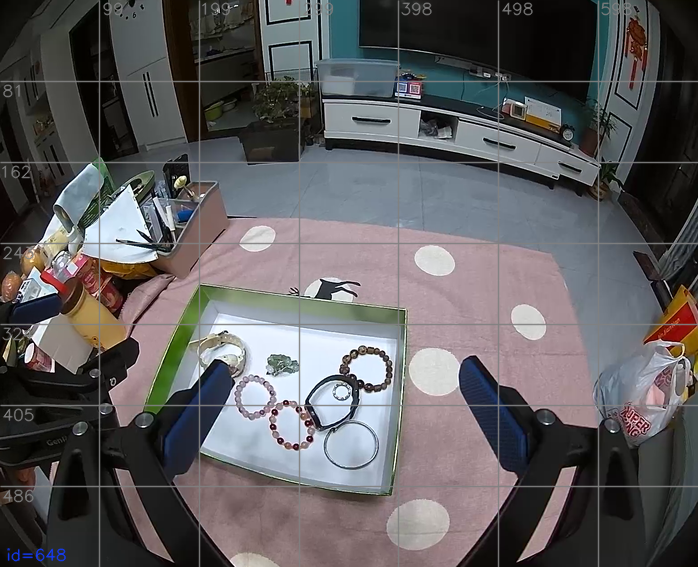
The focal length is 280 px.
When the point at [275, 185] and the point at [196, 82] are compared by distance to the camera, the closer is the point at [275, 185].
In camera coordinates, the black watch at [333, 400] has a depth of 0.31 metres.
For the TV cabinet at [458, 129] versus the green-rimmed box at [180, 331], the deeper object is the TV cabinet.
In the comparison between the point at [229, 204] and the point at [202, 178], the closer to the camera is the point at [229, 204].
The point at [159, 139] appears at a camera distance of 2.02 metres.
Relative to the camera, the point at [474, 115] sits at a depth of 1.32 metres.
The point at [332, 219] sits 1.23 metres from the camera.
